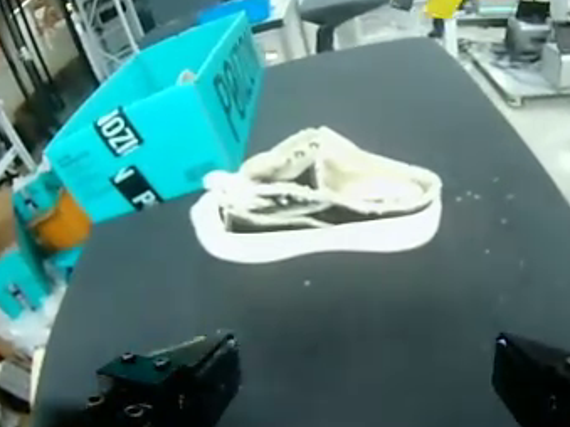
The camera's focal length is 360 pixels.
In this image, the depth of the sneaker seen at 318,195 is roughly 28.3 centimetres.
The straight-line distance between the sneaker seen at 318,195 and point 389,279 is 10.4 centimetres.
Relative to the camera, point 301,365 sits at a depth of 28.1 centimetres.
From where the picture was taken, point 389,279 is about 31.0 centimetres away.
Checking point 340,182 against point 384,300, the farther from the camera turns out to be point 340,182.
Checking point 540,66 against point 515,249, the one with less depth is point 515,249.
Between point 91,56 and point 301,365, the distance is 387.2 centimetres.
